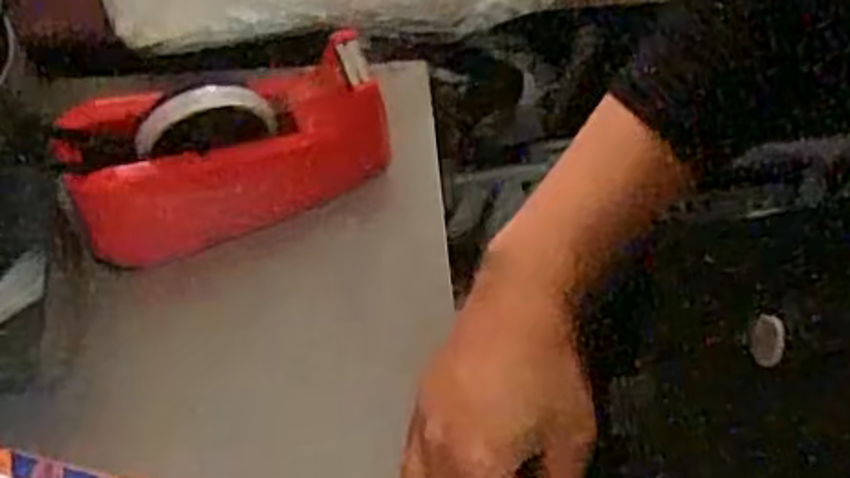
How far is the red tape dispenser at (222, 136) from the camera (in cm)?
65.6
